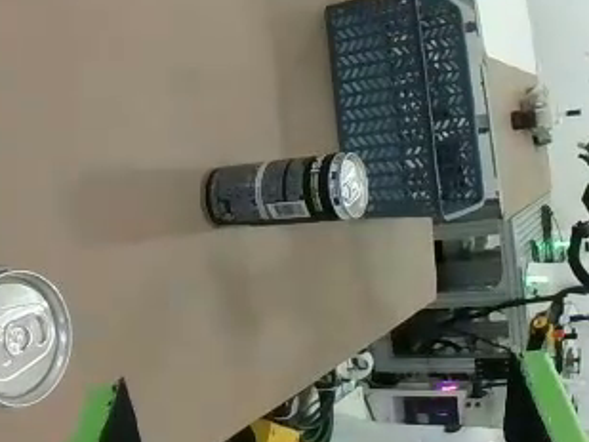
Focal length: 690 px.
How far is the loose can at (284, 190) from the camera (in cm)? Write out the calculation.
True size ≈ 5.3 cm
Opposite edges: (283, 158), (287, 223)
Apparent size = √((287 − 283)² + (223 − 158)²) = 65 px
Distance = focal length × true size / apparent size = 690 × 5.3 / 65 = 56.3 cm
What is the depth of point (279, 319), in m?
0.70
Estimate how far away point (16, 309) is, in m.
0.25
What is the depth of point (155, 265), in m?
0.55
